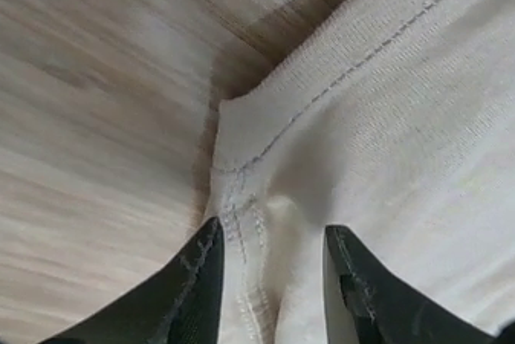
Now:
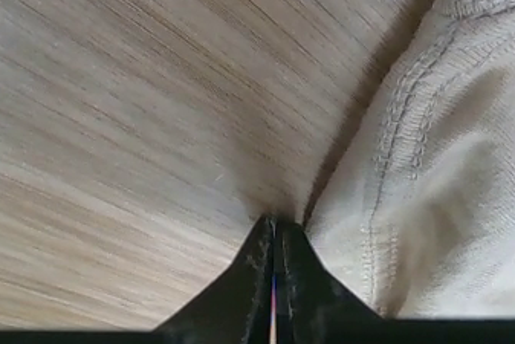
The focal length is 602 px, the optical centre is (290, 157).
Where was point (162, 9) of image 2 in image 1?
[1, 166]
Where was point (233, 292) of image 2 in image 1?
on the gripper
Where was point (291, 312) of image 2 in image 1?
on the gripper
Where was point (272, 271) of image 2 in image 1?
on the gripper
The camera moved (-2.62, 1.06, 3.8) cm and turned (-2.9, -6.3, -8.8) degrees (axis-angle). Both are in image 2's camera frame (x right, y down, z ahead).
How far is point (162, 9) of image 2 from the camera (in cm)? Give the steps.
Match in image 1: (1, 166)
Lens distortion: small
Without the rotation = (1, 166) rotated by (2.9, 6.3, 8.8) degrees = (82, 98)
Shift in y = 98 − 9 = 89 px
Pixels from centre = 98 − 157 = -59 px
Depth = (focal length × move down − pixels from centre × move ahead) / shift = (602 × 1.06 − (-59) × 3.8) / 89 = (638.12 − (-224.2)) / 89 = 862.32 / 89 = 9.7 cm
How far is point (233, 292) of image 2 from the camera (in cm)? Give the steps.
Match in image 1: it moves with the camera, so can't triangulate
Depth ≈ 9.7 cm
